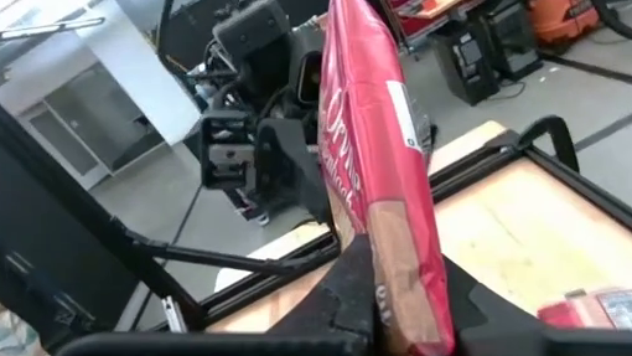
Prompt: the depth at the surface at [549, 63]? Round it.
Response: around 2.7 m

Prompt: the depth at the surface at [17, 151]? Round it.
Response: around 0.6 m

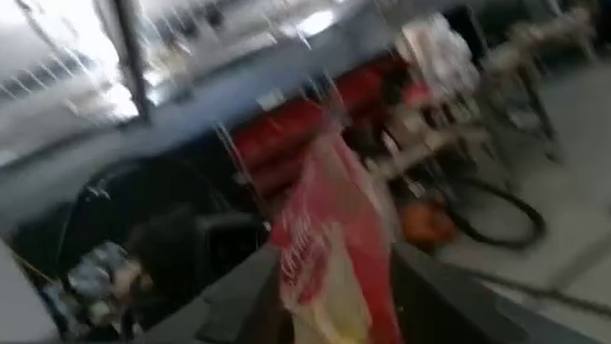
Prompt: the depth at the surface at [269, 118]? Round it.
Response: around 4.6 m

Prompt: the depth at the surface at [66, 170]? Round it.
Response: around 4.3 m

